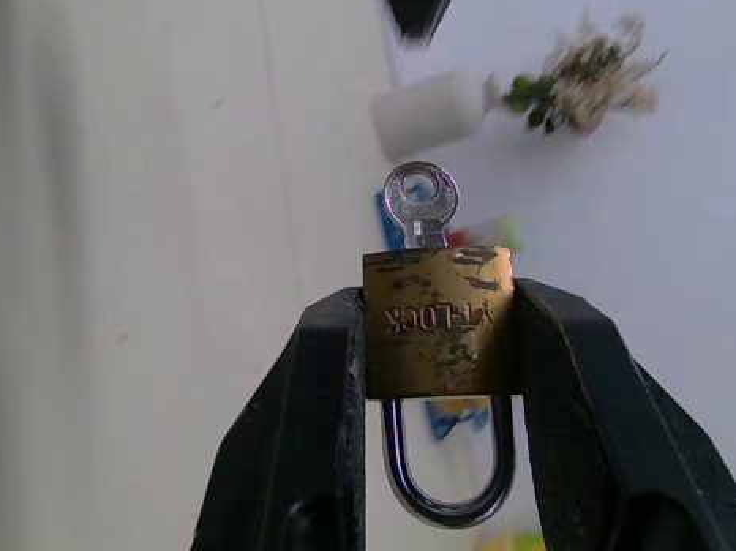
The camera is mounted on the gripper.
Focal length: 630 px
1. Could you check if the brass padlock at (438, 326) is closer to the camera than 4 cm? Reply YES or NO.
NO.
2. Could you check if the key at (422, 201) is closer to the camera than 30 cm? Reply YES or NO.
YES.
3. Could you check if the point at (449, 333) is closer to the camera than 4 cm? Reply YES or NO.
NO.
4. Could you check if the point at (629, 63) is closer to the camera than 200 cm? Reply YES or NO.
YES.
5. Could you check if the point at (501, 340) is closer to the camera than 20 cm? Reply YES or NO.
YES.
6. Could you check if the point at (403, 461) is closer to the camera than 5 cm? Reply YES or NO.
NO.
